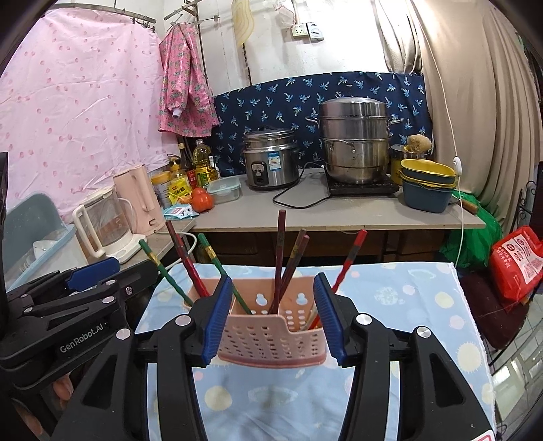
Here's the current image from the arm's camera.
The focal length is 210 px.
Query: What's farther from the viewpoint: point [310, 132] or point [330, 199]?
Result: point [310, 132]
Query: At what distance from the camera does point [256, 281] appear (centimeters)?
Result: 28.1 cm
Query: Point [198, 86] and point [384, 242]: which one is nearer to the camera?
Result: point [384, 242]
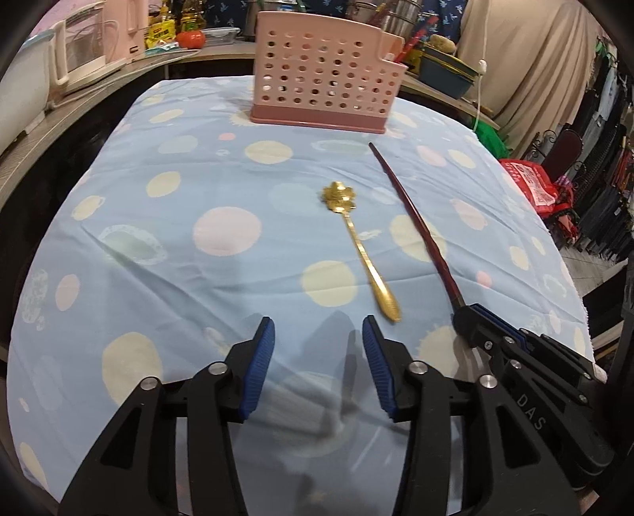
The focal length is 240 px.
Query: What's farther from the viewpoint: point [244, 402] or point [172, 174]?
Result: point [172, 174]
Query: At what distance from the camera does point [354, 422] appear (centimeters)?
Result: 10.6 cm
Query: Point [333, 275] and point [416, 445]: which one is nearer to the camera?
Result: point [416, 445]
